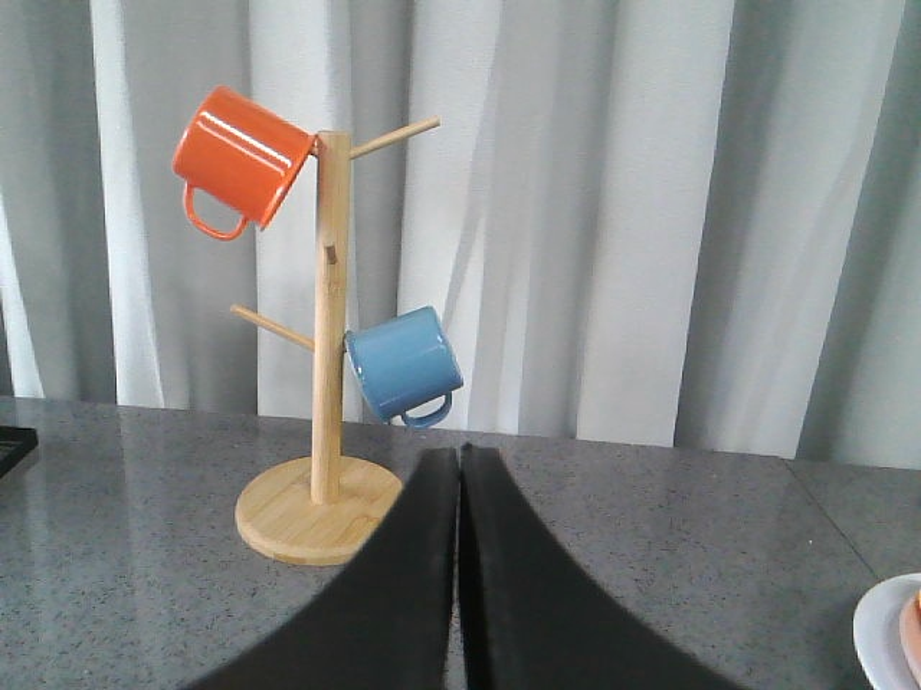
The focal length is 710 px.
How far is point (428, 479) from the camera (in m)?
0.099
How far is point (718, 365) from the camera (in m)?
0.688
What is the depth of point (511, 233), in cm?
63.2
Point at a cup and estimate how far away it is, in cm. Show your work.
Position in the image: (241, 154)
Edge pixels: (180, 139), (282, 197)
Apparent size = sqrt((282 - 180)**2 + (197 - 139)**2) = 117 px
True size ~ 6.8 cm
Depth = focal length * true size / apparent size = 710 * 6.8 / 117 = 41.3 cm
